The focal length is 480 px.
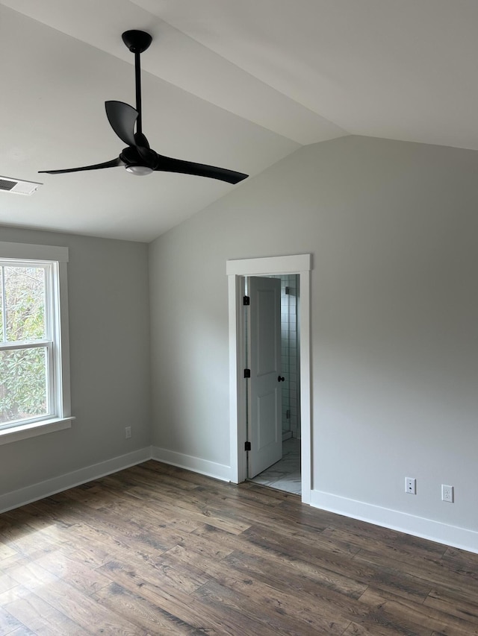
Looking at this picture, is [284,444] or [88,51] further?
[284,444]

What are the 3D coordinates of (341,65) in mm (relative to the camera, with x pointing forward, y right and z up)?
(2053, 442, 1090)

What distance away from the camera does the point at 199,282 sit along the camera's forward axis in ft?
15.4

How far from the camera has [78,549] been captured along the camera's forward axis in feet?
11.0

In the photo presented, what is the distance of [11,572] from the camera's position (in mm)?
3068

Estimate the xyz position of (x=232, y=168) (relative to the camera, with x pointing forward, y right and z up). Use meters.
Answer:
(3.90, -0.05, 1.23)

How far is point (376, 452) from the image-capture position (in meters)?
3.63

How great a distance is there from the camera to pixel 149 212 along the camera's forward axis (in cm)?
434

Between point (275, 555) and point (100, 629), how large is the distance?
1.22m

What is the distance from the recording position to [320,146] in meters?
3.84

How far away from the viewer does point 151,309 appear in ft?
17.0

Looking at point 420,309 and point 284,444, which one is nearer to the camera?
point 420,309

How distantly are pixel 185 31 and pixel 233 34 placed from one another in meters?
0.23

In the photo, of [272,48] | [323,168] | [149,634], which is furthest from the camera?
[323,168]

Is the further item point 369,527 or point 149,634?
point 369,527

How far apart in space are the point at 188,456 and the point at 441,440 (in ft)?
8.34

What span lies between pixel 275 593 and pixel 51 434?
97.4 inches

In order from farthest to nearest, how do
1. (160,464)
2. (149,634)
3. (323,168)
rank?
1. (160,464)
2. (323,168)
3. (149,634)

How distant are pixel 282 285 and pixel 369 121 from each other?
3.13 metres

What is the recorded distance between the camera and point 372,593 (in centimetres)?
281

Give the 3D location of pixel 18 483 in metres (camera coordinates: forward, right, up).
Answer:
(4.06, -1.88, -1.41)

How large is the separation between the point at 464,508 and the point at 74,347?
347cm

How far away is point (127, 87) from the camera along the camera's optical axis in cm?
261
